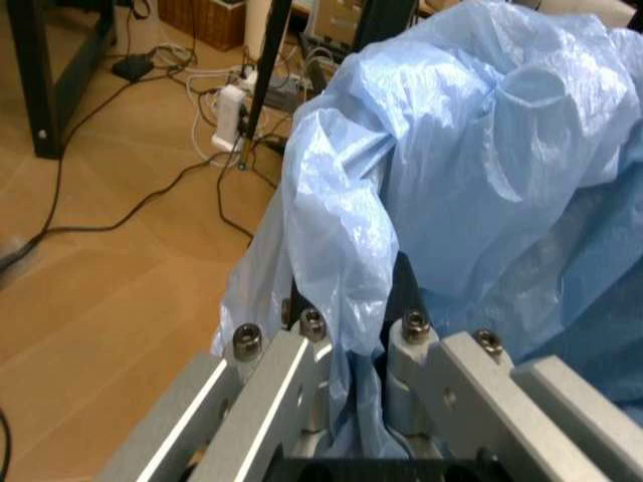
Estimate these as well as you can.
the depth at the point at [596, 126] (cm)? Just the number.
11.2

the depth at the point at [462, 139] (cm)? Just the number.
11.8

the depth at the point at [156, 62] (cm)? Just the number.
141.7

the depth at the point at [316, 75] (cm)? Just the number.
151.5

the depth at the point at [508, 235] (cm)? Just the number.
12.7

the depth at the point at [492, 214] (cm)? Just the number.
12.3

